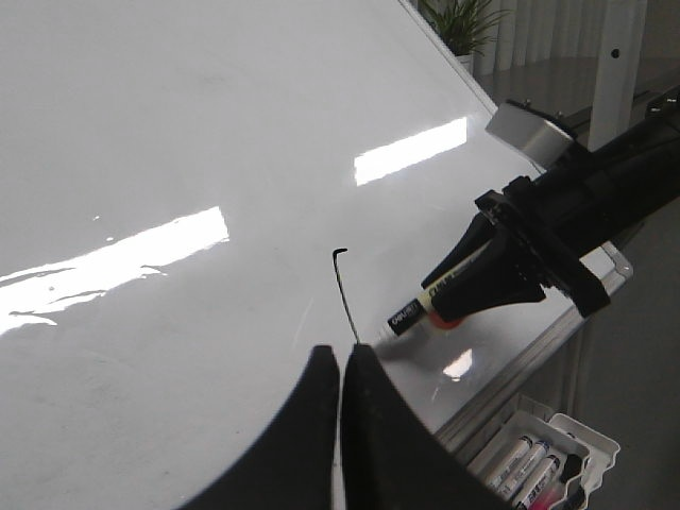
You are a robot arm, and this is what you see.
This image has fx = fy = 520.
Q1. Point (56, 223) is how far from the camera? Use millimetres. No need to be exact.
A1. Approx. 322mm.

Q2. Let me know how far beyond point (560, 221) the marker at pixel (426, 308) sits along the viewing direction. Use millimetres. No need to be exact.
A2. Approx. 55mm.

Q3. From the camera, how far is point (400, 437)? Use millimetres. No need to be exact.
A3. Approx. 77mm.

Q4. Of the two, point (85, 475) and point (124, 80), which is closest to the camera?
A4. Point (85, 475).

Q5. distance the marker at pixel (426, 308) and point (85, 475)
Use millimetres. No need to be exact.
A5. Approx. 227mm.

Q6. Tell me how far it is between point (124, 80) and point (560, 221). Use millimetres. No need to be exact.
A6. Approx. 326mm.

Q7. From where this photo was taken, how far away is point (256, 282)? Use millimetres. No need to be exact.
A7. Approx. 360mm.

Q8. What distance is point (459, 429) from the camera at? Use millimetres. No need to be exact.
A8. Approx. 386mm.

